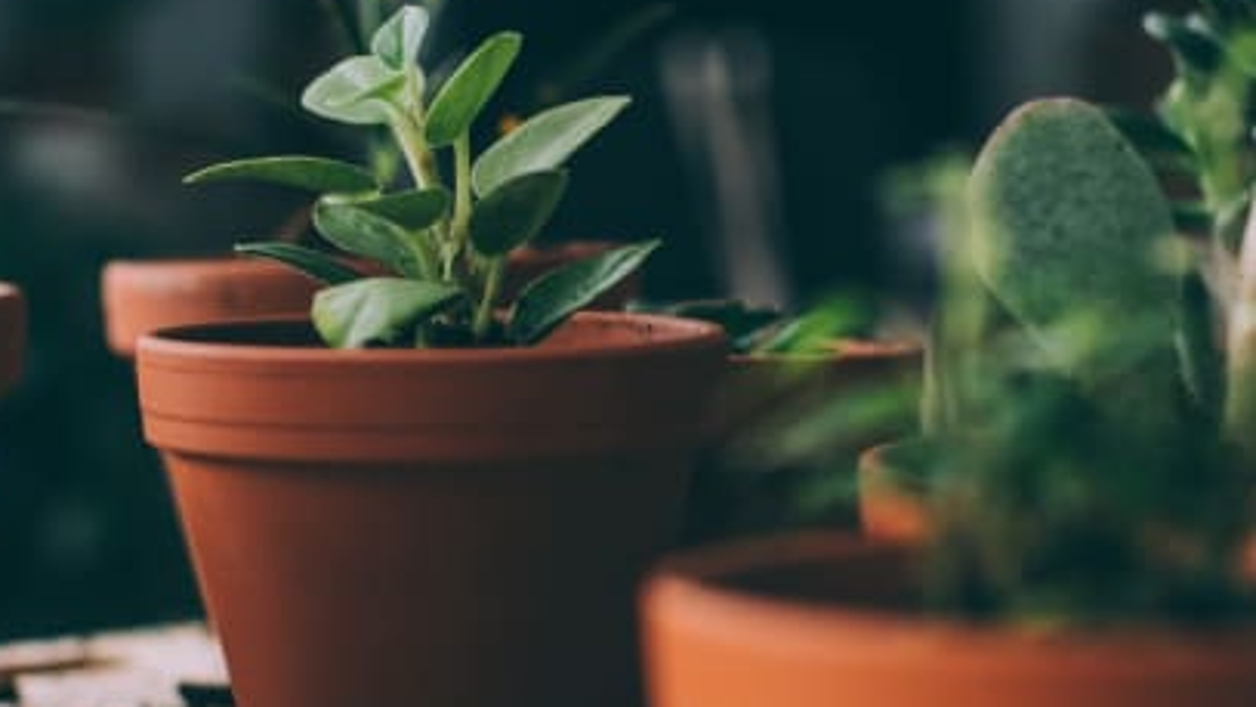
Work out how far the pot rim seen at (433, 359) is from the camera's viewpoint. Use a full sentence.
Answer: The depth of the pot rim seen at (433, 359) is 0.659 m.
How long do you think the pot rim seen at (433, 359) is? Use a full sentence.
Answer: The true length of the pot rim seen at (433, 359), not its pixel size, is 0.106 m.
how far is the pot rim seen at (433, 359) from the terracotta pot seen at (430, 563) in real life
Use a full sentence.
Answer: Going straight from the terracotta pot seen at (430, 563) to the pot rim seen at (433, 359) covers 0.039 m.
